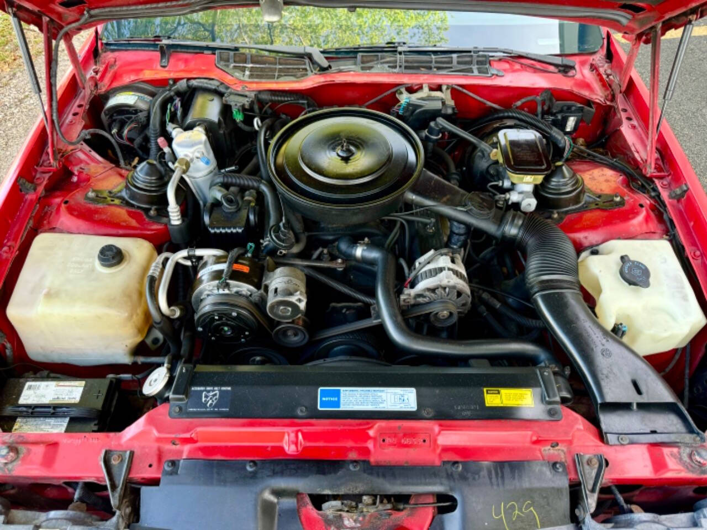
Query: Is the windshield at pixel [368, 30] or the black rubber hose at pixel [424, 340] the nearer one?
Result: It's the black rubber hose.
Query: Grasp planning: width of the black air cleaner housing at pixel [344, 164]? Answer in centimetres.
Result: Roughly 34.7 centimetres.
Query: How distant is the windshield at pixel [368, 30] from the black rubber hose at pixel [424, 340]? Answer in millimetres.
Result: I'd say 1066 millimetres.
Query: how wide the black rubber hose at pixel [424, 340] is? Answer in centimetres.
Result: Best guess: 3.9 centimetres.
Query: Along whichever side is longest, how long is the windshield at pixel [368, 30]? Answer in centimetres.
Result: I'd say 148.5 centimetres.
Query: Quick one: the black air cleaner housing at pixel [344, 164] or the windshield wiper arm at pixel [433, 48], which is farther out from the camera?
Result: I think the windshield wiper arm.
